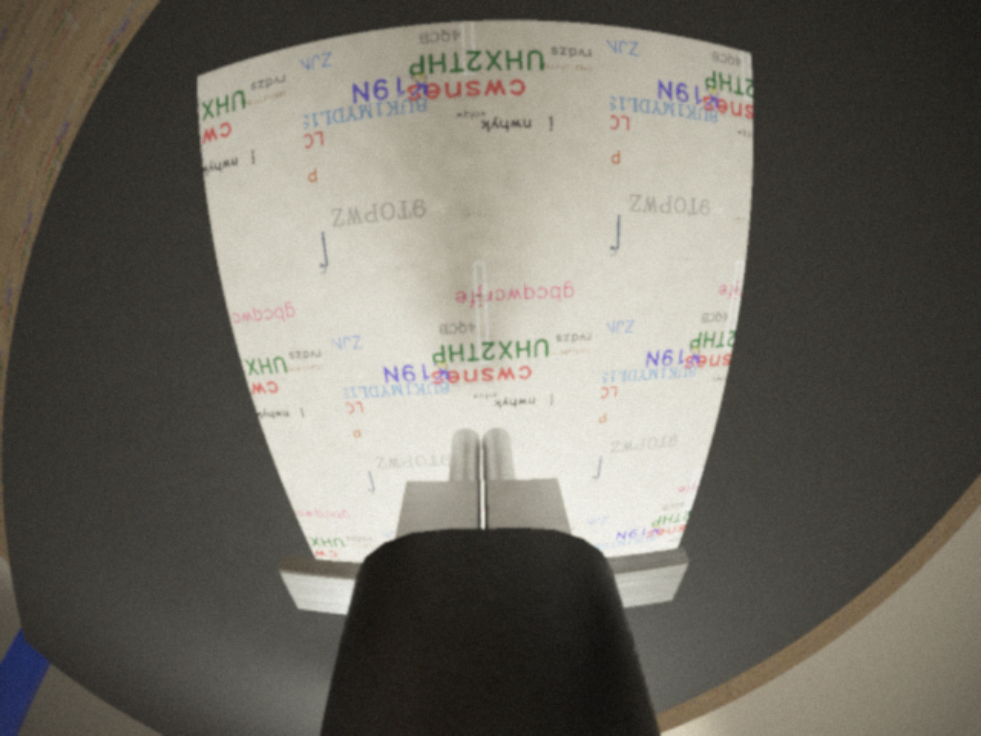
[INFO] fingers to the sheet of paper near <485, 262> forward along the gripper's pointing direction (cm): 1.7
[INFO] horizontal and vertical end effector correction for the sheet of paper near <485, 262> (cm): right 0.2; up 6.5
[INFO] jaw alignment to the point at <434, 36> (cm): left 1.5; up 14.6
[INFO] fingertip line-up move for the point at <78, 302> (cm): left 19.8; up 6.3
[INFO] sideways alignment to the point at <117, 319> (cm): left 17.0
